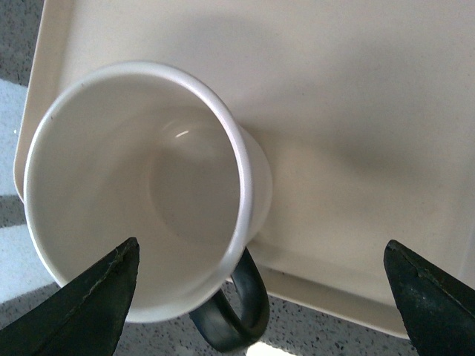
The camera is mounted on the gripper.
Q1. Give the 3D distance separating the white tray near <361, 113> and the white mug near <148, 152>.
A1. That's roughly 13.0 cm.

